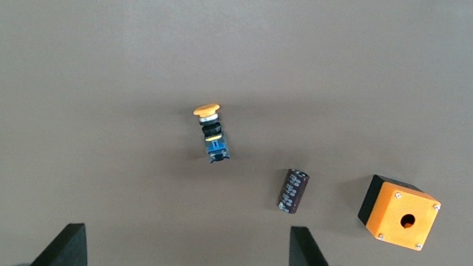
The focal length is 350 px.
[request] Does the dark cylinder @ <294, 190> sit sideways between the orange-capped button @ <212, 131> and the image's right edge?
[reply] yes
[request] From the camera's view, which side of the gripper, right or left, is the same side the dark cylinder @ <294, 190> is on?
[reply] right
